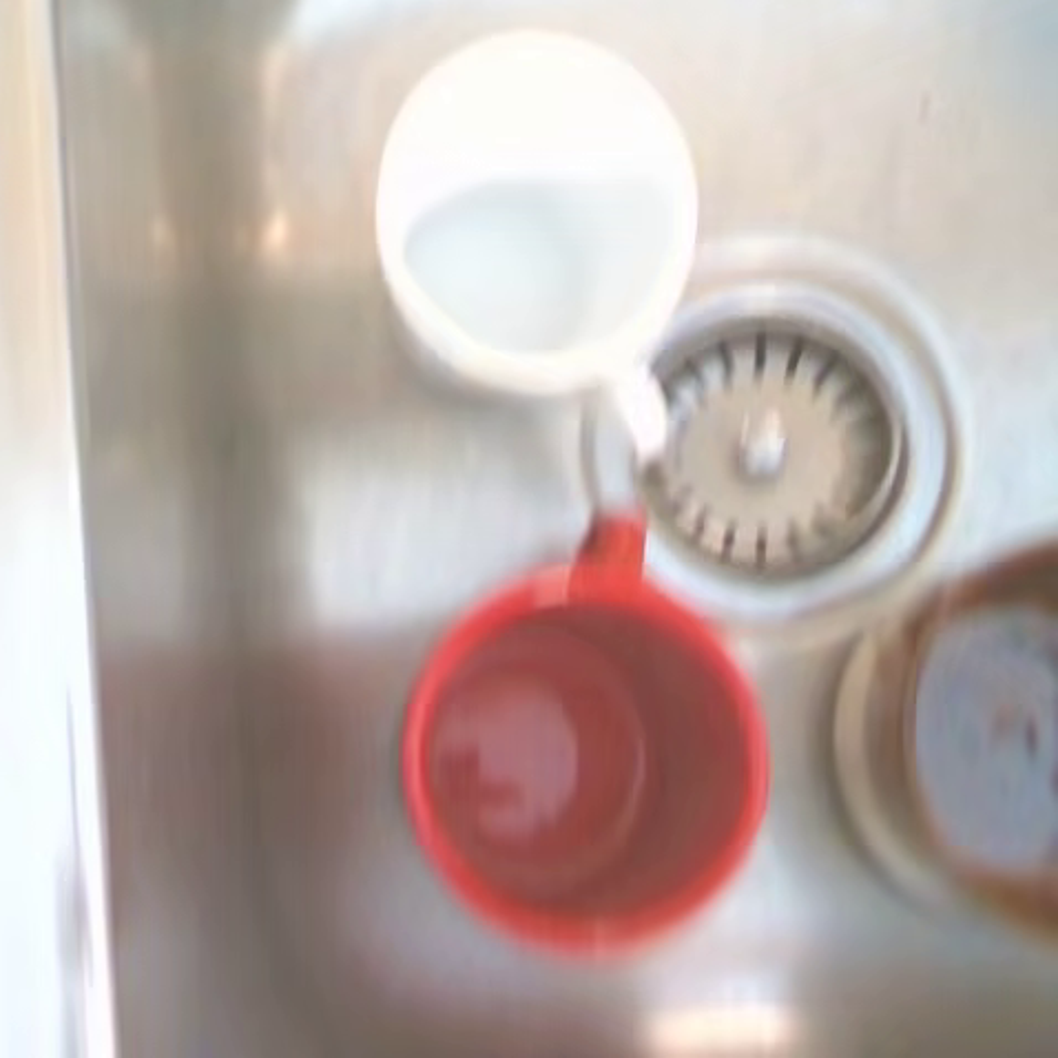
**Question:** How wide does the hand have to open to take the red mug?
**Answer:** 93 millimetres

